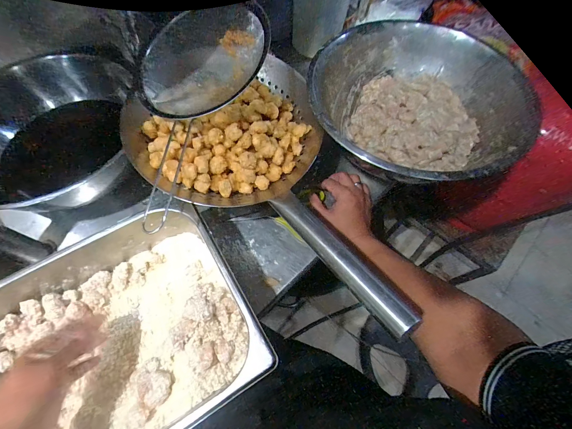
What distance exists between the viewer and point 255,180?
1.374ft

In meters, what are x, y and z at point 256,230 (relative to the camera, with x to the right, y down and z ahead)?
(-0.051, 0.028, 0.481)

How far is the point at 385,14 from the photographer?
0.602m

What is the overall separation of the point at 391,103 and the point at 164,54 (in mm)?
396

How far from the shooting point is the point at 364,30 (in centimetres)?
51.3

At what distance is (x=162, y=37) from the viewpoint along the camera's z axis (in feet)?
1.480

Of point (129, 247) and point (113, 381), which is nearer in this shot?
point (113, 381)

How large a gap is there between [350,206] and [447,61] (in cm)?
36.1

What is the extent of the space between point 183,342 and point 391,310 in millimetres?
253

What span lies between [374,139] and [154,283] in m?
0.447

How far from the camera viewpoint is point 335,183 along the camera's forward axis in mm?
466

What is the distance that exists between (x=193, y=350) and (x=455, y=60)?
655mm

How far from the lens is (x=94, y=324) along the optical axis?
0.343 meters

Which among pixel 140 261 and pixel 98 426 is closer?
pixel 98 426

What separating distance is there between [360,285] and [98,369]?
14.33 inches

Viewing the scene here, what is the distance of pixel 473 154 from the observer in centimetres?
47.5

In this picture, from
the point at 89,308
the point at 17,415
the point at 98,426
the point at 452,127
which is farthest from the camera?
the point at 452,127

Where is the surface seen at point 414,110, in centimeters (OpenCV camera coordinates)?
(23.4, -18.9, 51.0)

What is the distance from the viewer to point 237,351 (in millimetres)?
351

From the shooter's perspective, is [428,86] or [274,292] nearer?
[274,292]

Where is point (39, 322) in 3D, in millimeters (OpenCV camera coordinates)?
(-334, 146, 378)

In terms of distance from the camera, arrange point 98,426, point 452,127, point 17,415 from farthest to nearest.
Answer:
point 452,127 > point 98,426 > point 17,415

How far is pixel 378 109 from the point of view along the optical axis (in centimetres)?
52.2
